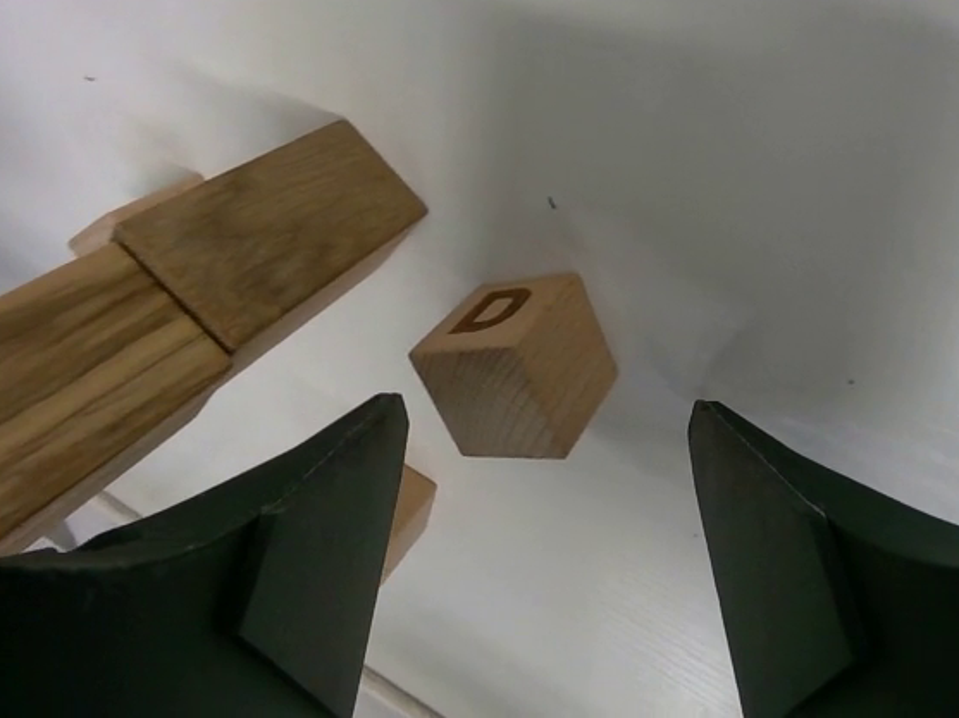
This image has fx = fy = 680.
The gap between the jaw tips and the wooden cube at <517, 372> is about 1.9 cm.
